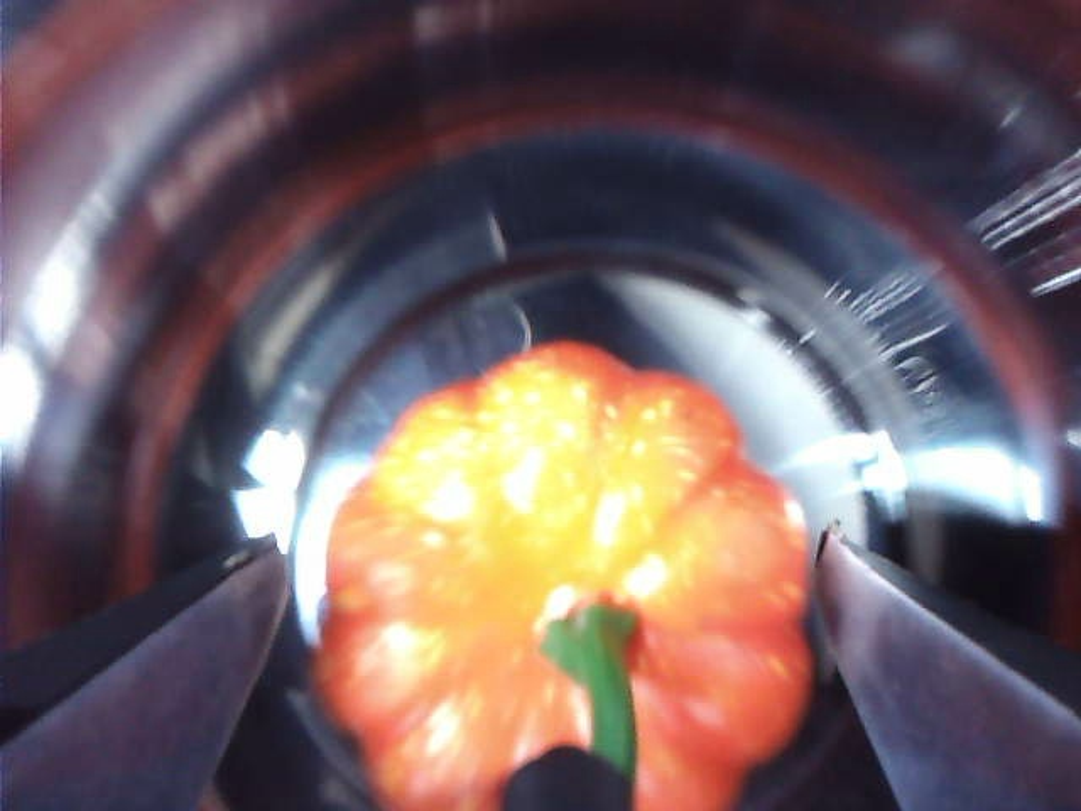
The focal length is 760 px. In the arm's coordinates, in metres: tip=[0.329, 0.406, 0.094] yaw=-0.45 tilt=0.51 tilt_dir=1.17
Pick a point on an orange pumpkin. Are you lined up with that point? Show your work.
Orange pumpkin: pixel (505, 506)
Spot straight below the gripper: (553, 550)
Error right in the picture ~ -0.007 m
Error up in the picture ~ 0.008 m
Picture right, in the arm's axes = (cos(yaw), sin(yaw)) = (cos(-0.45), sin(-0.45)) = (0.900, -0.435)
Picture up, in the arm's axes = (-sin(yaw), cos(yaw)) = (0.435, 0.900)
Move = error right * picture right + error up * picture up = -0.007 * (0.900, -0.435) + 0.008 * (0.435, 0.900) = (-0.003, 0.010) m
Goal = tip + move = (0.329, 0.406) + (-0.003, 0.010) = (0.326, 0.416) m
Length of the move = sqrt((-0.003)**2 + 0.010**2) = 0.010 m
Lined up (within 0.02 m)? 0.010 < 0.02, so yes
